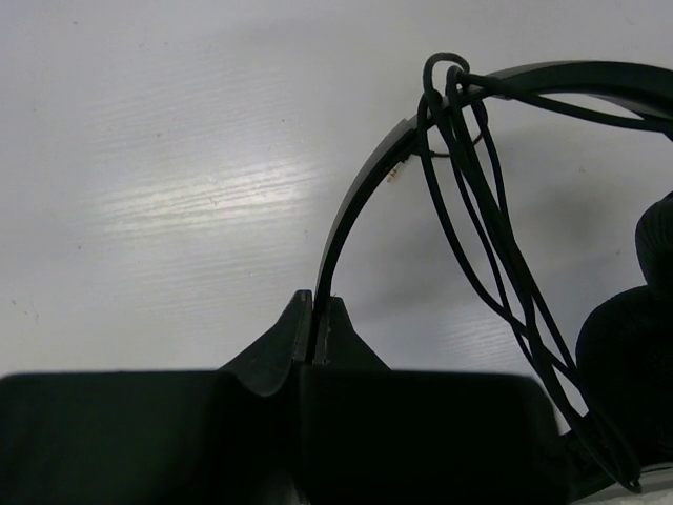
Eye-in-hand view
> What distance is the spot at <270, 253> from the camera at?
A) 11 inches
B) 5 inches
A
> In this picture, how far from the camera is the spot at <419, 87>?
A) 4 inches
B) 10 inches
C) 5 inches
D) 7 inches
B
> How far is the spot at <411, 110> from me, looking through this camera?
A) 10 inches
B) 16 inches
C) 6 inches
A
